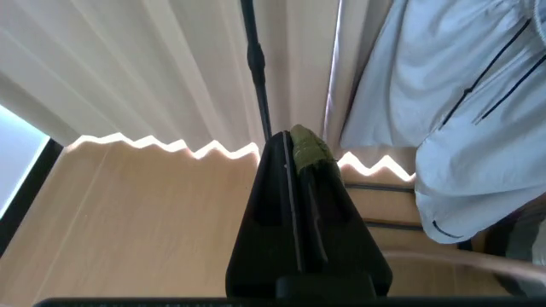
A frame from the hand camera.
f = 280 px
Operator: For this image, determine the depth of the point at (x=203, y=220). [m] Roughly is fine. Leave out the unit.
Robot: 1.3
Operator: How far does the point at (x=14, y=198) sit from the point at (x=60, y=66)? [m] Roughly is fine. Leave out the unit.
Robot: 0.7
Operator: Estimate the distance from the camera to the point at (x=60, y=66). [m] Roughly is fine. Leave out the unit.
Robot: 1.0
